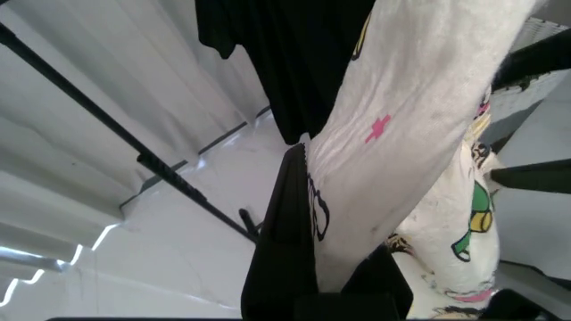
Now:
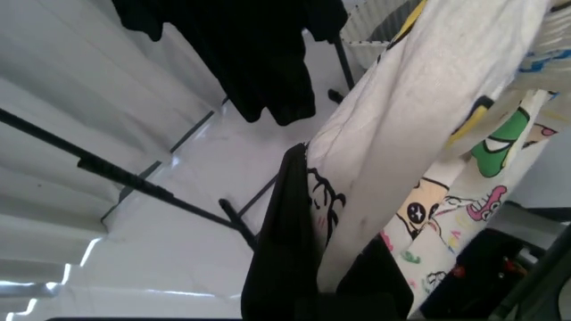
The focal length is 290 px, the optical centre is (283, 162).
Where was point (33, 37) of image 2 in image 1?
[105, 30]
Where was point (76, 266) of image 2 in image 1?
[87, 248]
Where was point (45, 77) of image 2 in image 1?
[105, 66]
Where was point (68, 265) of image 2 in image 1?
[80, 246]
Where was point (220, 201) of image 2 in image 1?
[240, 210]
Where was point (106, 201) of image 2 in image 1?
[129, 189]
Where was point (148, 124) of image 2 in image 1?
[184, 124]
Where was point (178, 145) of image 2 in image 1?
[207, 149]
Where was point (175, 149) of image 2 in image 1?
[203, 152]
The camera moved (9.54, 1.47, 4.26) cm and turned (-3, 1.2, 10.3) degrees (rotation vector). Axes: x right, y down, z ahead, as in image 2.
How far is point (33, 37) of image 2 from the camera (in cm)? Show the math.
In image 1: (105, 30)
Lens distortion: small
Without the rotation = (105, 30) rotated by (3, -1.2, -10.3) degrees = (69, 45)
Parallax in x = 69 − 33 = 36 px
Pixels from centre = 69 − 283 = -214 px
Depth = (focal length × move right − pixels from centre × move ahead) ÷ parallax = (290 × 9.54 − (-214) × 4.26) ÷ 36 = (2766.6 − (-911.64)) ÷ 36 = 3678.24 ÷ 36 = 102.2 cm
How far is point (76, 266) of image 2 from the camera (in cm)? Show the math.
In image 1: (87, 248)
Lens distortion: small
Without the rotation = (87, 248) rotated by (3, -1.2, -10.3) degrees = (99, 267)
Parallax in x = 99 − 76 = 23 px
Pixels from centre = 99 − 283 = -184 px
Depth = (focal length × move right − pixels from centre × move ahead) ÷ parallax = (290 × 9.54 − (-184) × 4.26) ÷ 23 = (2766.6 − (-783.84)) ÷ 23 = 3550.44 ÷ 23 = 154.4 cm
